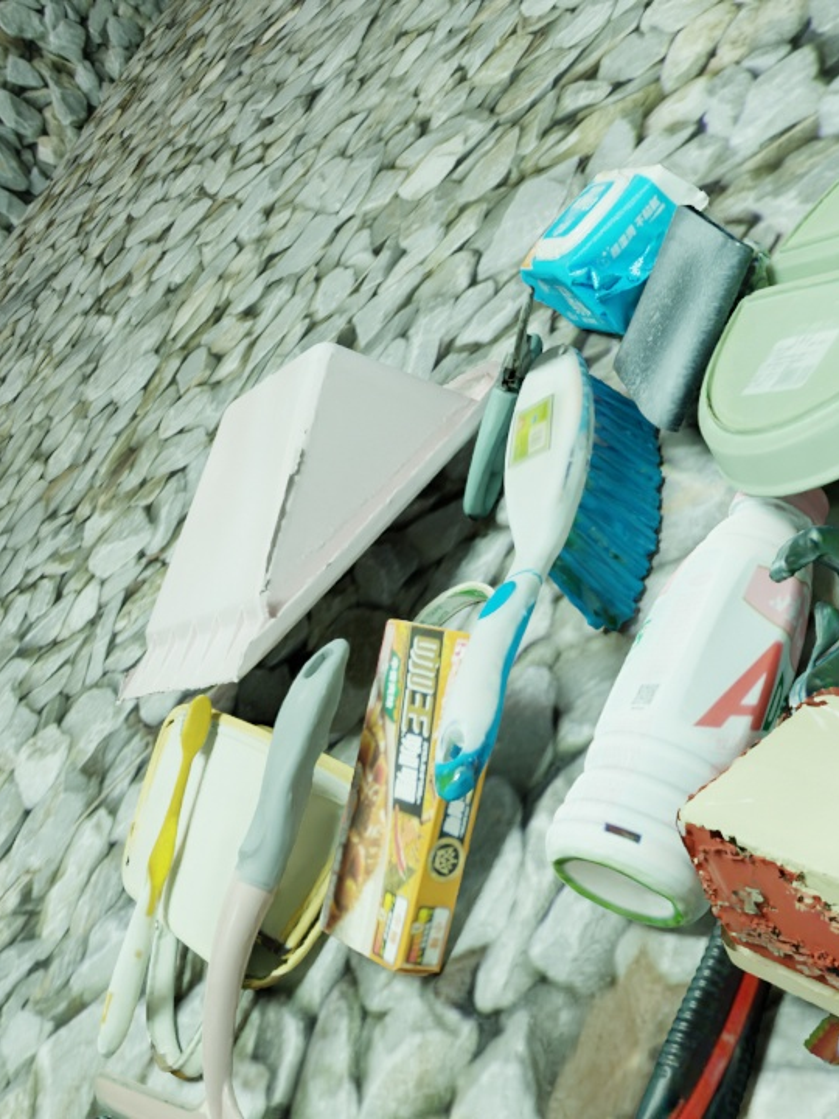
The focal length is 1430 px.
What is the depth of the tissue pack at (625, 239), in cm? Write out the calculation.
Edges: (660, 165), (562, 316)
Actual size across the view ≈ 10.6 cm
Size in pixels = √((660 − 562)² + (316 − 165)²) = 180 px
Depth = focal length × actual size ÷ size in pixels = 1430 × 10.6 ÷ 180 = 84.2 cm
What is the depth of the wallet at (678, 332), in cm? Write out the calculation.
Edges: (725, 229), (643, 416)
Actual size across the view ≈ 10.5 cm
Size in pixels = √((725 − 643)² + (416 − 229)²) = 204 px
Depth = focal length × actual size ÷ size in pixels = 1430 × 10.5 ÷ 204 = 73.6 cm
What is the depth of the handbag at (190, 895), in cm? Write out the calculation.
Edges: (258, 725), (182, 1080)
Actual size across the view ≈ 19.3 cm
Size in pixels = √((258 − 182)² + (1080 − 725)²) = 363 px
Depth = focal length × actual size ÷ size in pixels = 1430 × 19.3 ÷ 363 = 76.0 cm
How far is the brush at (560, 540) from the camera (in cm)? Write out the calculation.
Edges: (572, 349), (465, 796)
Actual size across the view ≈ 21.3 cm
Size in pixels = √((572 − 465)² + (796 − 349)²) = 460 px
Depth = focal length × actual size ÷ size in pixels = 1430 × 21.3 ÷ 460 = 66.2 cm
